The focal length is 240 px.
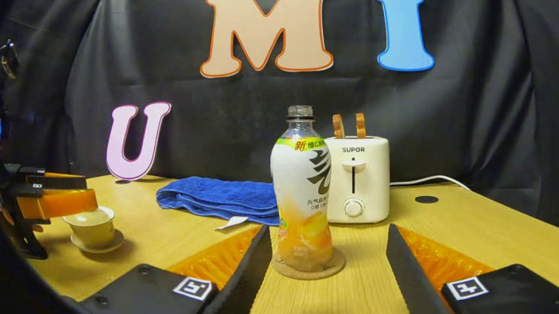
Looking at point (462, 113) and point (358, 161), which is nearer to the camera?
point (358, 161)

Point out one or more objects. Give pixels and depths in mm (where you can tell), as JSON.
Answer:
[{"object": "round coaster", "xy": [332, 266], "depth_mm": 249}, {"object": "teacup", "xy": [91, 225]}]

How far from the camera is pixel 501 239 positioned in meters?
0.21

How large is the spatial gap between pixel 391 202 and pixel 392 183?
0.12m

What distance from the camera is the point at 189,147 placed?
2.278 ft

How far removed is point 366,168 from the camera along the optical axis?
1.177 ft

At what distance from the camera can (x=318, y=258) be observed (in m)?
0.23

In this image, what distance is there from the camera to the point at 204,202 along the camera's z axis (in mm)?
438

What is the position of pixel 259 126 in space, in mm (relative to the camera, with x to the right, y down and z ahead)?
(-54, -92, 632)

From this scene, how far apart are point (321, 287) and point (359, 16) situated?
2.253 ft

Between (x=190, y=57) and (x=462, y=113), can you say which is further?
(x=190, y=57)

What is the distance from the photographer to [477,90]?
0.43m

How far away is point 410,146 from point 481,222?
0.994ft

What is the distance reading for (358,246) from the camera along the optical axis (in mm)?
301

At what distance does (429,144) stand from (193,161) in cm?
67.2

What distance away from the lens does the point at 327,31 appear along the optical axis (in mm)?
542

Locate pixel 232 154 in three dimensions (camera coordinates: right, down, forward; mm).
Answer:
(-134, -6, 665)
